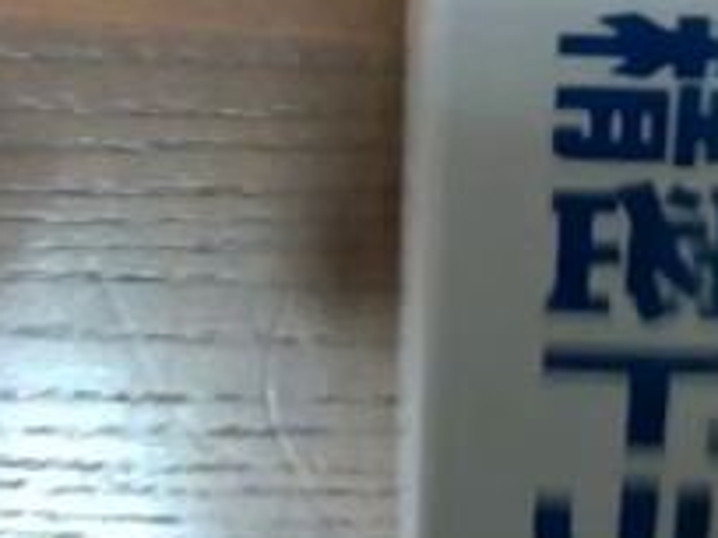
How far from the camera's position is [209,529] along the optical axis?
143mm

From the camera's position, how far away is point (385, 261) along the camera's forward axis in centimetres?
13.2

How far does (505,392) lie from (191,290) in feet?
0.284

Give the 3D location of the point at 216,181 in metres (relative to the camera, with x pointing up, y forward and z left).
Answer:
(0.010, 0.132, 0.016)

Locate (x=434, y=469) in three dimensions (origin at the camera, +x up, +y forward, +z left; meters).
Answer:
(-0.010, 0.054, -0.004)

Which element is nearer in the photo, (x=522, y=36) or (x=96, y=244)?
(x=522, y=36)

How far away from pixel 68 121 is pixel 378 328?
0.140ft

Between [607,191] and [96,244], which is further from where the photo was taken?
[96,244]

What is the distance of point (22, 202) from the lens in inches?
5.30

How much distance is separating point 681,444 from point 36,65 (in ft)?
0.320

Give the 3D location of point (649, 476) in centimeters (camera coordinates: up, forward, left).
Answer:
(-1.0, 5.4, -1.4)

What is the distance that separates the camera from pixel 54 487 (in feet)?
0.472

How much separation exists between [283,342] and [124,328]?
1.9 centimetres

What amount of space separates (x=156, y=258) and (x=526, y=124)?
0.090m

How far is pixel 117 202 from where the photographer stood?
0.133 metres

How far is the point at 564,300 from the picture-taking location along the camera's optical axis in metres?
0.052

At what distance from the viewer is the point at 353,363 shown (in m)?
0.136

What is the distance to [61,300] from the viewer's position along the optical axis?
0.137m

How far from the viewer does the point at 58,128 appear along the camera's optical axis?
0.432ft

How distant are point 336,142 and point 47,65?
0.033m
